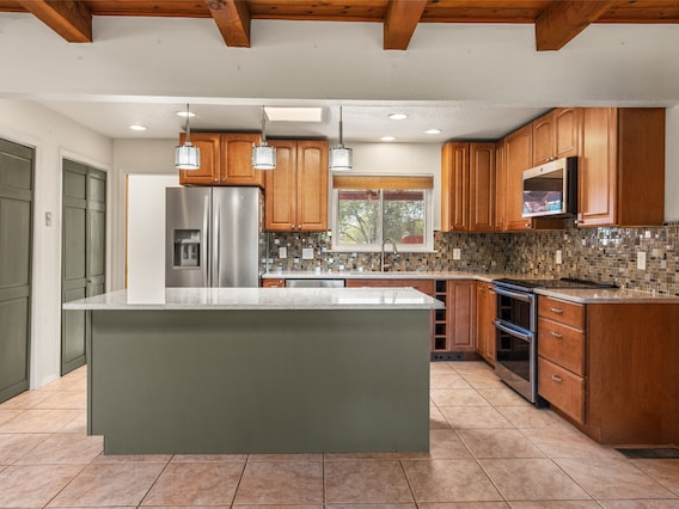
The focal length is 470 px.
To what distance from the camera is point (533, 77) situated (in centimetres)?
267

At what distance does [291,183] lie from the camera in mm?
4920

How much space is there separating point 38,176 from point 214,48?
2.15 metres

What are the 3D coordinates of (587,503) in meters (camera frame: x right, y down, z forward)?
(1.12, 1.13, 2.15)

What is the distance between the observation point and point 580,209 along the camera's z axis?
134 inches

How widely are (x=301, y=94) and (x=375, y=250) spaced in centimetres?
287

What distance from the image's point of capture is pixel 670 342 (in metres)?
2.80

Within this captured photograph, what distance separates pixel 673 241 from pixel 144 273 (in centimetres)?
544

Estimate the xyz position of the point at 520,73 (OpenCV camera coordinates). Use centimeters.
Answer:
(102, -102, 268)

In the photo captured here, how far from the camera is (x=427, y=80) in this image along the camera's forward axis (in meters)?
2.65

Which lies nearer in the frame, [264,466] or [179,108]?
[264,466]

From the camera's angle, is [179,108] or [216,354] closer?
[216,354]

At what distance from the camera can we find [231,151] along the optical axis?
4.58 metres

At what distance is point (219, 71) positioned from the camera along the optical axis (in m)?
2.59

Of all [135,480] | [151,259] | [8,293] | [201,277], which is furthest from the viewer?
[151,259]

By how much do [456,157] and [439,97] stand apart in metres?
2.44

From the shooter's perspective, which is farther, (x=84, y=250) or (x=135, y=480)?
(x=84, y=250)

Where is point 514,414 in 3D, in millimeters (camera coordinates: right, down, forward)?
(1222, 1114, 3311)

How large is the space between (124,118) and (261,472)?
3294 mm

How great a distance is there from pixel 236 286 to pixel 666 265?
3.38m

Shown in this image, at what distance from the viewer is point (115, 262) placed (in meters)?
4.94

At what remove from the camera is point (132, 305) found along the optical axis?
2.47 m

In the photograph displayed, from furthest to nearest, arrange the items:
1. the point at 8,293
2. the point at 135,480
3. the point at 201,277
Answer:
1. the point at 201,277
2. the point at 8,293
3. the point at 135,480
